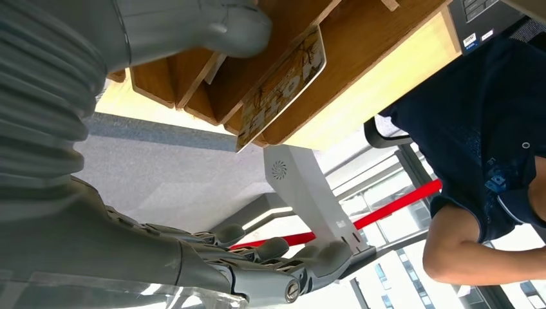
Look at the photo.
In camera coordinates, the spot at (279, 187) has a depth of 1.32 m.
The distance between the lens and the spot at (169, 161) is 1.83 m.
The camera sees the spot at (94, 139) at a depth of 1.42 m.
